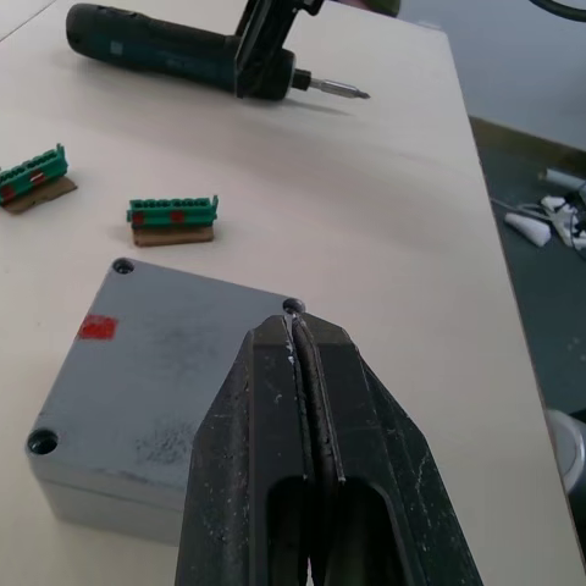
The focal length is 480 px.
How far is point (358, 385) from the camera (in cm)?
6.8
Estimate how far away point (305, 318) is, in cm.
8.3
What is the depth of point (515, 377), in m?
0.226
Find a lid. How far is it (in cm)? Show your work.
Pixel: (176, 368)
Edge pixels: (86, 525), (199, 276)
Span in pixels = sqrt((199 - 86)^2 + (525 - 276)^2) = 273 px
Actual span ≈ 8.7 cm
Distance from the camera = focal length * actual span / span in pixels = 480 * 8.7 / 273 = 15.3 cm
